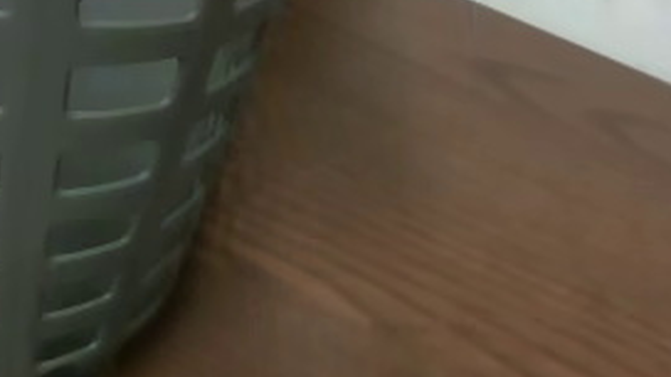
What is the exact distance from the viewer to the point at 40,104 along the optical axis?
0.550 ft

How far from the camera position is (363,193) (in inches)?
15.56

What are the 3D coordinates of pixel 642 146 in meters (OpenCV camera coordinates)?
(0.202, -0.027, 0.502)

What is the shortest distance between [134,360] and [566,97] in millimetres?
342

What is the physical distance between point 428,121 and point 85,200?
0.288 m

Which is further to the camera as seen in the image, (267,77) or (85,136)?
(267,77)

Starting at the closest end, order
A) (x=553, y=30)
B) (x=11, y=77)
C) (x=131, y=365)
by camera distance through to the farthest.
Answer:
1. (x=11, y=77)
2. (x=131, y=365)
3. (x=553, y=30)

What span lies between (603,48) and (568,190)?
20.2cm

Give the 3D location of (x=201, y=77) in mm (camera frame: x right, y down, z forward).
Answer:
(-29, -25, 188)

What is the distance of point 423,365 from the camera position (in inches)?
12.71

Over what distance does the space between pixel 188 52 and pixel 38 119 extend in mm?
32

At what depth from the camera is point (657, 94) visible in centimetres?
56.7

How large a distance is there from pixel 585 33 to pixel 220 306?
39.2 centimetres

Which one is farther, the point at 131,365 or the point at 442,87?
the point at 442,87

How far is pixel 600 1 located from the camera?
57.3cm

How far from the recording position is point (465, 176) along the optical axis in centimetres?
42.7

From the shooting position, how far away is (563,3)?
0.583 meters

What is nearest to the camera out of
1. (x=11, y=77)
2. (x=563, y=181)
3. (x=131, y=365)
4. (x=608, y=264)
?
(x=11, y=77)

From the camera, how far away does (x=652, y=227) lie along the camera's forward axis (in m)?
0.433

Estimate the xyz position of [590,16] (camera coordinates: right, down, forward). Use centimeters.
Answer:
(19.4, -13.1, 58.2)

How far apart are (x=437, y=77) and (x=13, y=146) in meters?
0.357

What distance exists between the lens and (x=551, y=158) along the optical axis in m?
0.461

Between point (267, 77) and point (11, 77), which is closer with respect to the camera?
point (11, 77)
